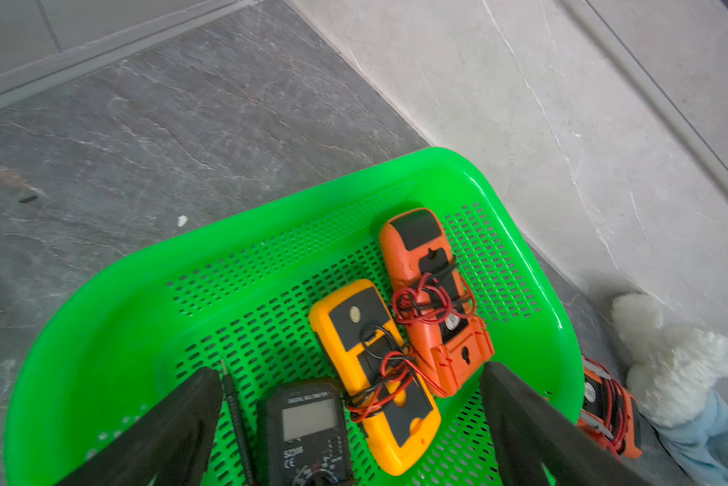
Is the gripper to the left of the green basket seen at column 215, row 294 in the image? No
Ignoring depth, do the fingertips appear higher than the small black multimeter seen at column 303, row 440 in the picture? Yes.
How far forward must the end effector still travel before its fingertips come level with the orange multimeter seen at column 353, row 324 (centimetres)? About 11.7 cm along the axis.
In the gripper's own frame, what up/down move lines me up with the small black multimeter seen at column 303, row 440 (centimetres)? It's 12.2 cm down in the gripper's frame.
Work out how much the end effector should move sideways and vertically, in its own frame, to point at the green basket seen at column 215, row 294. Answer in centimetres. The in-plane displacement from the gripper axis to the green basket seen at column 215, row 294 amounts to 10.4 cm left and 5.1 cm down.
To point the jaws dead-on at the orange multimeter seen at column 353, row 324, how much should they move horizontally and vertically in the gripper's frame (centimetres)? Move the gripper 0.2 cm right and 9.2 cm down.
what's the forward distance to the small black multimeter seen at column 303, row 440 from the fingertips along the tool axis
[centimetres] 4.7 cm in the pointing direction.
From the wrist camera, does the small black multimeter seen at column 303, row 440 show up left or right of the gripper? My answer: left.
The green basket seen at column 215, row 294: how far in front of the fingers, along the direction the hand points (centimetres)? About 10.5 cm.
